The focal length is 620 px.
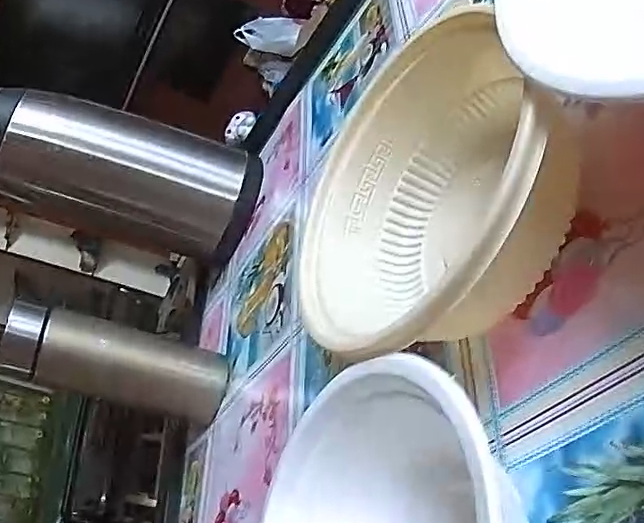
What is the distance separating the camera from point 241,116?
2.632 m

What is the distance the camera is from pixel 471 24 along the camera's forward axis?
0.725 ft

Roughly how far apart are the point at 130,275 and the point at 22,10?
1.618 m

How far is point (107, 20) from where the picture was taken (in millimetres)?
2231

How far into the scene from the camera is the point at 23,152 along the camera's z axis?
0.535 m

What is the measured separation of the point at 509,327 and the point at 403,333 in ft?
0.171

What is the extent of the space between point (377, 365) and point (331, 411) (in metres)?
0.034

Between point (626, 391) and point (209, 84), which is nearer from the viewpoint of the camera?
point (626, 391)

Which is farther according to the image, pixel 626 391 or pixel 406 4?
pixel 406 4

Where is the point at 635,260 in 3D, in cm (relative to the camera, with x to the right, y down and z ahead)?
(9.4, -0.5, 17.0)

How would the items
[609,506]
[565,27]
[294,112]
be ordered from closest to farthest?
[609,506], [565,27], [294,112]

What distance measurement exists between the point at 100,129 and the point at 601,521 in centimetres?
54.5

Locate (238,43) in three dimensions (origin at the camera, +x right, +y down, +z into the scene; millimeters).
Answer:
(-331, -926, 2458)

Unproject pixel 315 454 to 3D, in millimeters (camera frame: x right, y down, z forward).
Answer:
(-2, 71, 219)

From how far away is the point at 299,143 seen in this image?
0.534 metres

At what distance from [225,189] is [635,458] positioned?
502 mm

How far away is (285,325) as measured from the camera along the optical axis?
16.39 inches

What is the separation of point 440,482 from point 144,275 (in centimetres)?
326.4

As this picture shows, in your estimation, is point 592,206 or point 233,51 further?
point 233,51

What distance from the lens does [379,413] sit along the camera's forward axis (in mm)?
202

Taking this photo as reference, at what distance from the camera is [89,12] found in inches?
86.22

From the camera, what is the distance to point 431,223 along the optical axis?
11.10 inches

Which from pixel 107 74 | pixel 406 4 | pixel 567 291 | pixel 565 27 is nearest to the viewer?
pixel 565 27
